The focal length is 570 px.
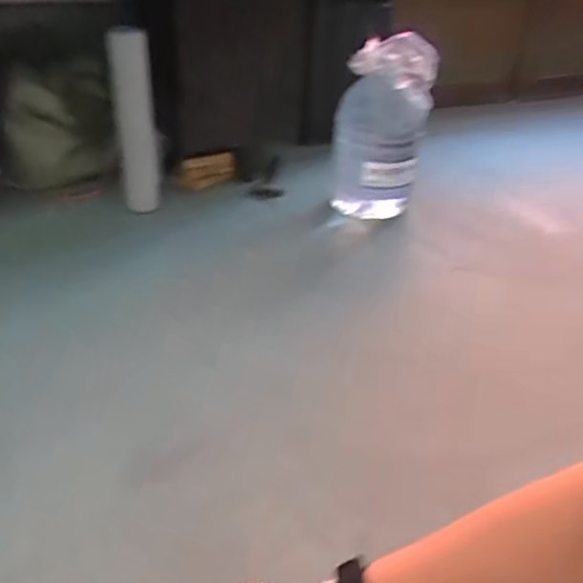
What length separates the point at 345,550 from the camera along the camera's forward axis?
3.127 ft

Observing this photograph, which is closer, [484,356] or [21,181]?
[484,356]

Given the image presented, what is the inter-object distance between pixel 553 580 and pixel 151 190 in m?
1.569

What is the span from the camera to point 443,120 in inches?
68.56

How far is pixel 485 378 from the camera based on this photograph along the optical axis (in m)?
1.502

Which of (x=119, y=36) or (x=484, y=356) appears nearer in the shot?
(x=119, y=36)

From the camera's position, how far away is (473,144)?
6.325 ft

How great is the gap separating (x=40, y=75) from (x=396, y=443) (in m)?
1.443

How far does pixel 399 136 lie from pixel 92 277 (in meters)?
1.012

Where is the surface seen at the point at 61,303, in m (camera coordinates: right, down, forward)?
(-0.691, 0.036, 1.703)

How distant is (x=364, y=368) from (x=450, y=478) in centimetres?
59.3

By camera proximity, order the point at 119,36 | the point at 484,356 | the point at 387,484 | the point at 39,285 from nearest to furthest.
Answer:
the point at 387,484 → the point at 119,36 → the point at 484,356 → the point at 39,285

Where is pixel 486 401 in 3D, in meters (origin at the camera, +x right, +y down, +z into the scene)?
(0.527, 0.298, 1.529)

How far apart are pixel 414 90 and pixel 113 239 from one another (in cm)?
101.1

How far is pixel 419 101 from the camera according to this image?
1.624 meters

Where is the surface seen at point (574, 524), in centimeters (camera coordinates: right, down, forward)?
(17.5, 14.4, 35.0)

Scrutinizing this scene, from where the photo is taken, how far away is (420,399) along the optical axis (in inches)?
61.80

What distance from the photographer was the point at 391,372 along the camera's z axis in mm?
1571

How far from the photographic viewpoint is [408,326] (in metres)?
1.568

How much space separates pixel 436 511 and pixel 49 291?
50.44 inches

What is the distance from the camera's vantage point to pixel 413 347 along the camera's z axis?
5.061 ft

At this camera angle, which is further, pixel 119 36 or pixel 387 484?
pixel 119 36

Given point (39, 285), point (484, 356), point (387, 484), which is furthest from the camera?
point (39, 285)
